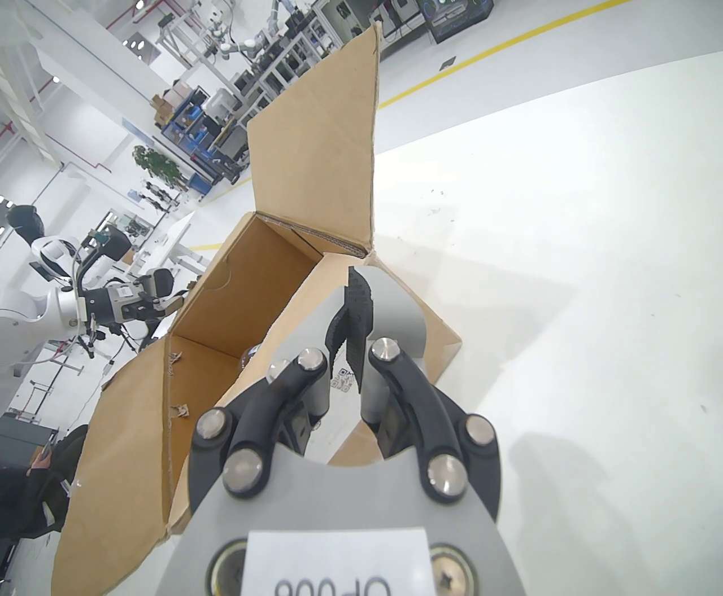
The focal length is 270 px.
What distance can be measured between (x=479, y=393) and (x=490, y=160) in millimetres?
309

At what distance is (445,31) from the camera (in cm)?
212.3

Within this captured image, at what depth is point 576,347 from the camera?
0.206 metres

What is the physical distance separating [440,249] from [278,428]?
1.045ft

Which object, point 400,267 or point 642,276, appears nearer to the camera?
point 642,276

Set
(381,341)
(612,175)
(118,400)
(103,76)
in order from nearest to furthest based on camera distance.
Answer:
(381,341) → (612,175) → (118,400) → (103,76)

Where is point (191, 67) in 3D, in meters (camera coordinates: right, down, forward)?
(-2.497, -3.416, 3.991)

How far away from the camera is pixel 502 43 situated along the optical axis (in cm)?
160.5

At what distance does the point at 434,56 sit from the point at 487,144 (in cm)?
247.6

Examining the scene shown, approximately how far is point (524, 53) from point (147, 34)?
6602 millimetres

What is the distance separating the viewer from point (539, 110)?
1.144 feet

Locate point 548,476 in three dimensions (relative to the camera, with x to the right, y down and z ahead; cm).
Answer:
(13.9, 13.5, 17.9)

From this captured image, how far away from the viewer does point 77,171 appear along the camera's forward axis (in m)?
4.749

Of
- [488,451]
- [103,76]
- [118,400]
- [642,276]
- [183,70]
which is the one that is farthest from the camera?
[183,70]

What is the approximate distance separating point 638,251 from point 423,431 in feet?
0.890

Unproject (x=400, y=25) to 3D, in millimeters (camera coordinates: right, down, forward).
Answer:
(488, -2624, 2562)

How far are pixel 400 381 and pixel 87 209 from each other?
7108mm

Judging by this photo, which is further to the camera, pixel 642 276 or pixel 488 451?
pixel 642 276

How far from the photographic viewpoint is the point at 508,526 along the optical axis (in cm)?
17.8

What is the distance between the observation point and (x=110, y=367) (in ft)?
11.039

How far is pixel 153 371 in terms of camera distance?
31.8 centimetres

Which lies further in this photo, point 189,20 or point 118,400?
point 189,20

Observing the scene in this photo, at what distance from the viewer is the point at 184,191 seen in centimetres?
485.5
